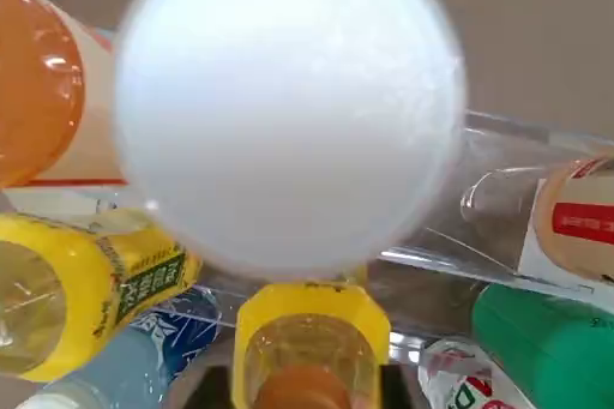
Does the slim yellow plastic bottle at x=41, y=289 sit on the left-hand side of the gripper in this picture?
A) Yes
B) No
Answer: A
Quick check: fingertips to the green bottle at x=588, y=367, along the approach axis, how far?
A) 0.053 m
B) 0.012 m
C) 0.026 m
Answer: A
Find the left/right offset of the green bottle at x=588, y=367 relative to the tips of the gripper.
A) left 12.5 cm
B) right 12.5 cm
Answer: B
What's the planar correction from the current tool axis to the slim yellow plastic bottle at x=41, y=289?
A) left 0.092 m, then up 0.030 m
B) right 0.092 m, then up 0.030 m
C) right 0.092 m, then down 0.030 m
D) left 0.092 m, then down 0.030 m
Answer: A
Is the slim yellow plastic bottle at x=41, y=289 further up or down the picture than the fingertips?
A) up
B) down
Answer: A
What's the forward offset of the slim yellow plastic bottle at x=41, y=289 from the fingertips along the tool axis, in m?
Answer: 0.006 m
